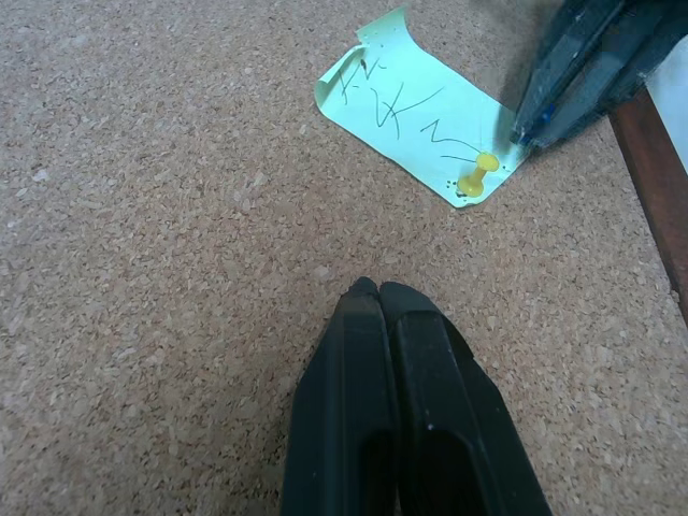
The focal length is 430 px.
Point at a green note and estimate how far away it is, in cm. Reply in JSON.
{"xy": [388, 91], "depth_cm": 15.0}
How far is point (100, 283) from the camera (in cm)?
10.3
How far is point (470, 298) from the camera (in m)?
0.109
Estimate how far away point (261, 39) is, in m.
0.161
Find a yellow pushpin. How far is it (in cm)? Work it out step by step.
Position in the image: (469, 185)
Endpoints: (465, 193), (494, 155)
Apparent span = √((494 - 465)² + (193 - 155)²) = 48 px
Physical span ≈ 1.4 cm
Distance = focal length × physical span / apparent span = 430 × 1.4 / 48 = 12.5 cm
